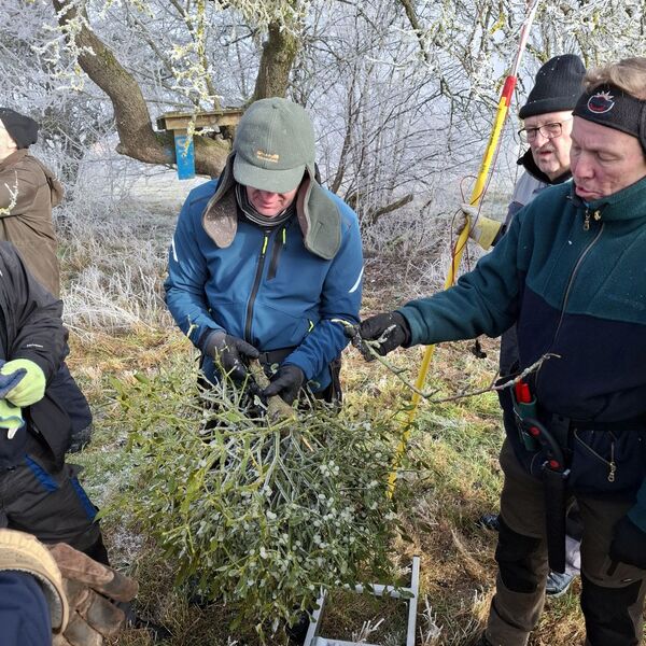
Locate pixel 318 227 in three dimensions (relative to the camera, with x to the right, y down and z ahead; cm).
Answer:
(-2, -36, 206)

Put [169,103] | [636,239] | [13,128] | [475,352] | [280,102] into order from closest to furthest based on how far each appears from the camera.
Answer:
[636,239]
[280,102]
[475,352]
[13,128]
[169,103]

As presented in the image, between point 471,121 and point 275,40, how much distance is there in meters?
2.94

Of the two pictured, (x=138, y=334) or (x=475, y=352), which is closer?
(x=475, y=352)

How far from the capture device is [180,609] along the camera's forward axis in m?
2.31

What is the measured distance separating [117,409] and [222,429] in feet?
8.83

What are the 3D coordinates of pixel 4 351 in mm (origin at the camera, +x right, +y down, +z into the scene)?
(-1188, 107, 2057)

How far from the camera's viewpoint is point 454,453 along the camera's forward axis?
11.3ft

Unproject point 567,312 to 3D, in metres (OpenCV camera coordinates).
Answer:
(0.68, -0.03, 1.53)

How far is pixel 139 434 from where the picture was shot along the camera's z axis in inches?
61.0

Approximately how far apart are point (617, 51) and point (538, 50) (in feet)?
2.17

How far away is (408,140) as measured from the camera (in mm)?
6754

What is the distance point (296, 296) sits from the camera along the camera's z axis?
2139mm

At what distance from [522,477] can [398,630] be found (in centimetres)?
93

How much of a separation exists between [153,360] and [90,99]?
492 cm

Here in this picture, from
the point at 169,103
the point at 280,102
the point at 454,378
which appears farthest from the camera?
the point at 169,103

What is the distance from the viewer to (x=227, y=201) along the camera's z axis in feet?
6.82

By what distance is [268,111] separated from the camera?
1956 millimetres

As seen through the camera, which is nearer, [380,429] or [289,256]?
[380,429]

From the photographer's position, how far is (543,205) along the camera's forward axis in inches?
67.3

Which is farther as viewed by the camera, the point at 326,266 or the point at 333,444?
the point at 326,266

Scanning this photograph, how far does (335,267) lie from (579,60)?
1353mm

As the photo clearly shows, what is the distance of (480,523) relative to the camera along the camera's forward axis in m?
2.89
